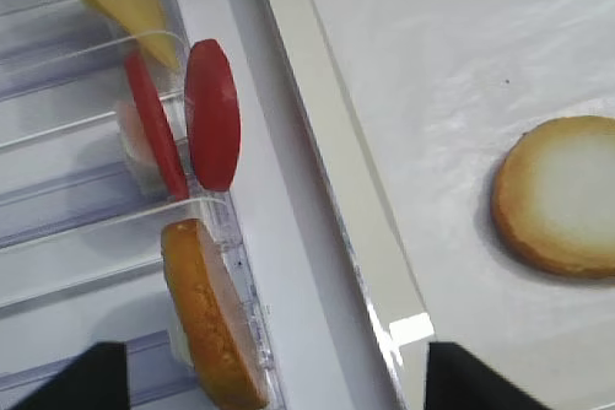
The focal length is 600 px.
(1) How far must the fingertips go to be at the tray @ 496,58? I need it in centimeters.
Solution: 32.5
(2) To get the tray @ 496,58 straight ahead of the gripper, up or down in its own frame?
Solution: up
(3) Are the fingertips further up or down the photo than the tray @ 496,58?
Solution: down
